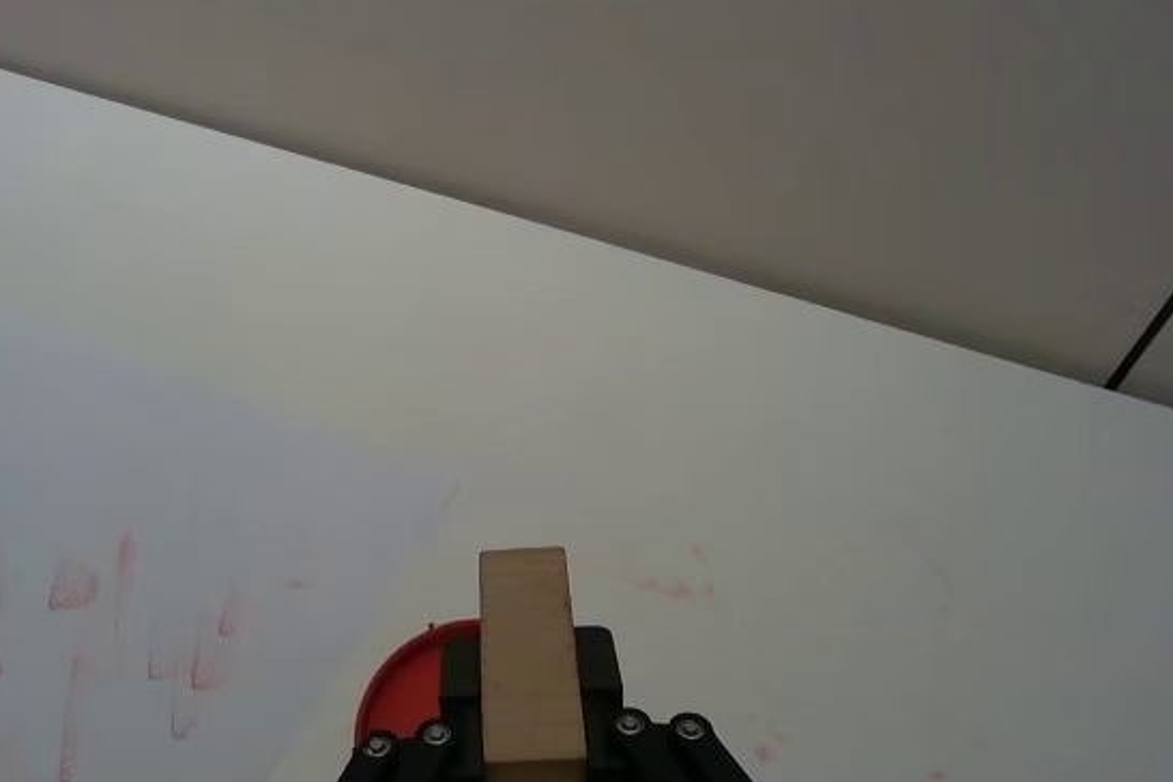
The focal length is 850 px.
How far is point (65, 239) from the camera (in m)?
0.352
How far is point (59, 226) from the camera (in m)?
0.358
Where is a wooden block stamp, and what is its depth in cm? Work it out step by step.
Pixel: (529, 675)
Endpoints: (479, 688), (580, 684)
Size in pixels = sqrt((580 - 479)^2 + (688 - 684)^2) = 101 px
Physical size ≈ 1.8 cm
Distance = focal length * physical size / size in pixels = 850 * 1.8 / 101 = 15.1 cm
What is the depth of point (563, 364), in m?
0.329
